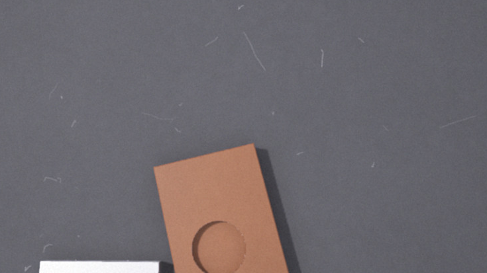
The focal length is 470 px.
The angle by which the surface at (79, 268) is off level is 0 deg.
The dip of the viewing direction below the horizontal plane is 77 deg.
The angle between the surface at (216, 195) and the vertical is 90 deg.
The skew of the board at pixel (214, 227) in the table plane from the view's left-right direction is 76 deg.
